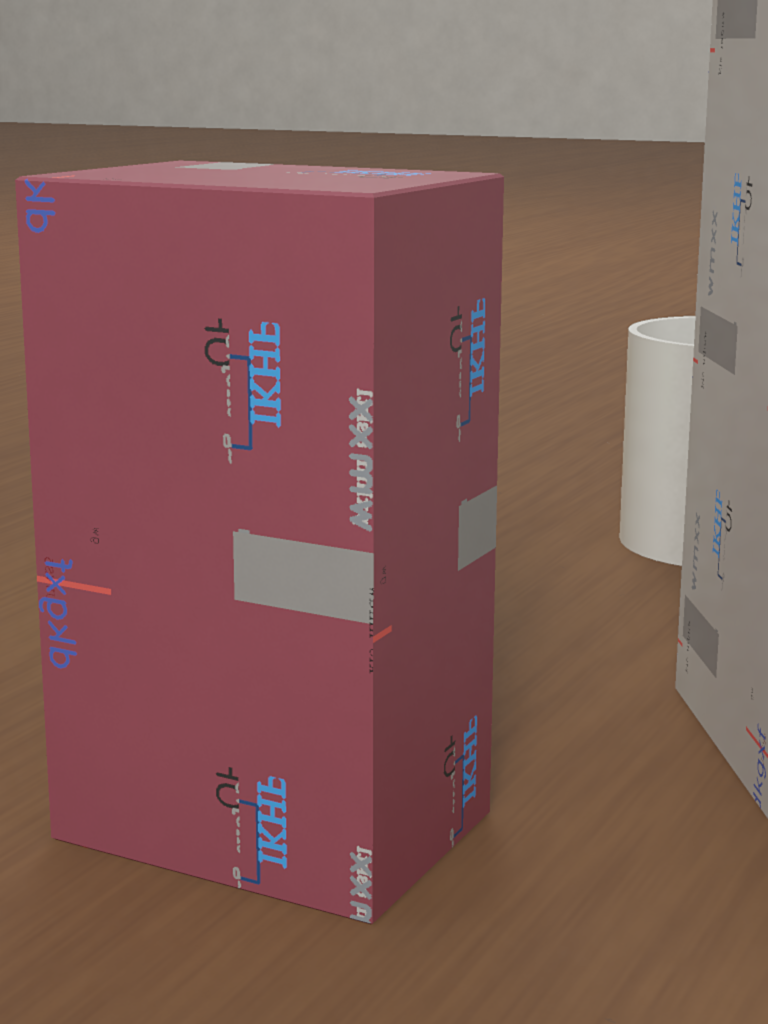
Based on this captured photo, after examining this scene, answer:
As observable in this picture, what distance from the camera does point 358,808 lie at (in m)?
0.374

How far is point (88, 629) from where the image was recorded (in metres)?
0.399

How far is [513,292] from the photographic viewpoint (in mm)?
1369

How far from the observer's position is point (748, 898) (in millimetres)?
394

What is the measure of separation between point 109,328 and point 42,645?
0.083 m

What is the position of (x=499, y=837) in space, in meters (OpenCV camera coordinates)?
(0.029, 0.083, 0.424)

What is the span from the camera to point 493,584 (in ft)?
1.372

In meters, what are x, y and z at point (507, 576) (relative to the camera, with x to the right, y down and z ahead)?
(0.047, 0.025, 0.633)

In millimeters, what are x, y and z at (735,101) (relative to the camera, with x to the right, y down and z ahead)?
(94, -110, 447)

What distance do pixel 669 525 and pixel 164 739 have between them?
0.993 feet

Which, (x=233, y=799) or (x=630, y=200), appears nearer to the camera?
(x=233, y=799)

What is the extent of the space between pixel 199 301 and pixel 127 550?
6.4cm

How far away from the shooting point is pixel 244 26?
4.038 metres

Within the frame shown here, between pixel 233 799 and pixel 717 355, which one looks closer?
pixel 233 799

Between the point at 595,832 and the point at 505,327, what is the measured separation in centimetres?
80.1

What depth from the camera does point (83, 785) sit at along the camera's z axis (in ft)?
1.350

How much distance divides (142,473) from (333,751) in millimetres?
77

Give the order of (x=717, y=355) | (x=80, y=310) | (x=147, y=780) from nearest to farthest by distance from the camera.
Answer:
(x=80, y=310), (x=147, y=780), (x=717, y=355)

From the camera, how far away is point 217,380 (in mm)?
364

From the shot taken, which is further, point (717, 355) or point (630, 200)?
point (630, 200)

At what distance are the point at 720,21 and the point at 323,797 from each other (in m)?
0.241

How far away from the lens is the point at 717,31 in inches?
18.18

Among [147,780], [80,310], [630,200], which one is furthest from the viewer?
[630,200]
